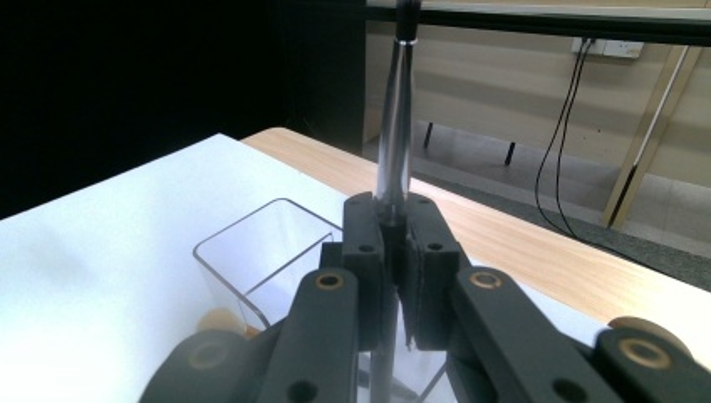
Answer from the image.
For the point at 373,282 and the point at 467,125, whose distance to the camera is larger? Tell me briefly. The farther one is the point at 467,125.
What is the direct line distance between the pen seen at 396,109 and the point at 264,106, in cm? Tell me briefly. About 142.0 cm.
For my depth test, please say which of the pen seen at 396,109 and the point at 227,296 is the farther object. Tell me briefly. I'd go with the point at 227,296.
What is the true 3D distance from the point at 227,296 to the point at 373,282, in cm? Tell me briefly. Close to 11.8 cm.
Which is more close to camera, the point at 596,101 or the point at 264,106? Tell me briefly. The point at 596,101 is closer to the camera.
